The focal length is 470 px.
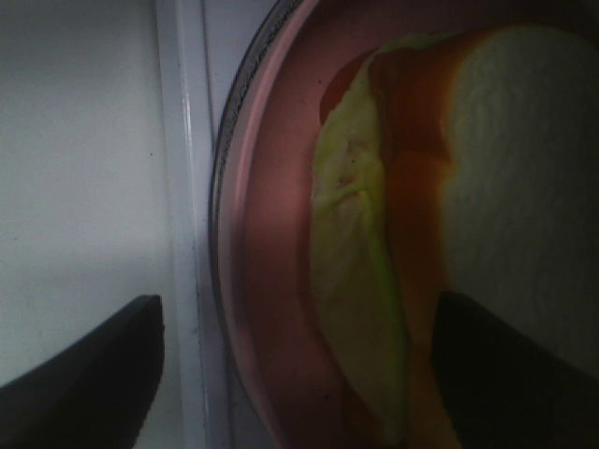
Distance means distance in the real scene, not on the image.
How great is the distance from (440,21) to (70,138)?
14.9cm

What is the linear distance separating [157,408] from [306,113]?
132mm

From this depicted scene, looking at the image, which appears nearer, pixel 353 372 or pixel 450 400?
pixel 450 400

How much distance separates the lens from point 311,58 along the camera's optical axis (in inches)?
6.24

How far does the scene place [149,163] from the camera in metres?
0.193

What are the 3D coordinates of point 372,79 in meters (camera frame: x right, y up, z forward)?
(0.023, 0.040, 0.148)

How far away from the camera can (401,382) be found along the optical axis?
5.84 inches

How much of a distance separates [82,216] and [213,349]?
75mm

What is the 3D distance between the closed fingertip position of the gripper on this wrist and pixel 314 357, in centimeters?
3.7

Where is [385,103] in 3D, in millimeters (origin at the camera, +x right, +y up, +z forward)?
(27, 32, 146)

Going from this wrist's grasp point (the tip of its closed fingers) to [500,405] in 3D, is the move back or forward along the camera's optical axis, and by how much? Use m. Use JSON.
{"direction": "back", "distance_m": 0.031}

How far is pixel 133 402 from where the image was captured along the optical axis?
100 millimetres

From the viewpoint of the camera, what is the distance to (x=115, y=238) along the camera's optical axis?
186mm

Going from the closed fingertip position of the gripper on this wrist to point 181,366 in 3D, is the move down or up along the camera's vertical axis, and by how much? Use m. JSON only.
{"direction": "down", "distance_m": 0.028}

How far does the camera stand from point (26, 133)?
0.173m

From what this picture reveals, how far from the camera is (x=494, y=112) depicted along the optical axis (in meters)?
0.140

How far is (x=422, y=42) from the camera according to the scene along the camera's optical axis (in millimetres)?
155

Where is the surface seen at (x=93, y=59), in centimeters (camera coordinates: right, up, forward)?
(-8.0, 5.8, 18.4)

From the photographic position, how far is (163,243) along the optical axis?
0.194 m

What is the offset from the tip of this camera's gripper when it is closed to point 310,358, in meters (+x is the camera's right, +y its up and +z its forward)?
(0.003, -0.018, 0.032)

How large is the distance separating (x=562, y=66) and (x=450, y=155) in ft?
0.196

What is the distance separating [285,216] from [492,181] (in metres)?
0.064

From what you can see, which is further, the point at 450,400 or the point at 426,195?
the point at 426,195

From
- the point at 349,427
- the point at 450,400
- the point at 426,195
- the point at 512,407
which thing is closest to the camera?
the point at 512,407

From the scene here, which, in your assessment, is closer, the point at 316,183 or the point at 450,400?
the point at 450,400

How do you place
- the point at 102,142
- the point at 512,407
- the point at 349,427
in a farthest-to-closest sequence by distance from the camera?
the point at 102,142 → the point at 349,427 → the point at 512,407

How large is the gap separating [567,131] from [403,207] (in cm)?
6.5
